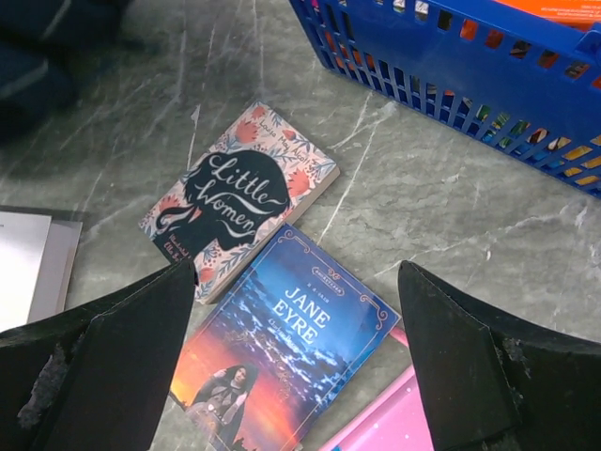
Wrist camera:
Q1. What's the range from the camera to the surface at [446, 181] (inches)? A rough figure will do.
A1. 15 in.

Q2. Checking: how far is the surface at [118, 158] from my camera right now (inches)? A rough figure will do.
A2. I'd say 18 in.

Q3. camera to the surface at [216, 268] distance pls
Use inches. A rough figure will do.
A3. That's 15 in.

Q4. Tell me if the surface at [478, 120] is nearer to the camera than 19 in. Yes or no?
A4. Yes.

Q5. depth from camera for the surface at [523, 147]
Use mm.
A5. 334 mm or so.

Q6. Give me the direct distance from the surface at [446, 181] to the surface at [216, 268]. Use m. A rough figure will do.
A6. Around 0.25 m.

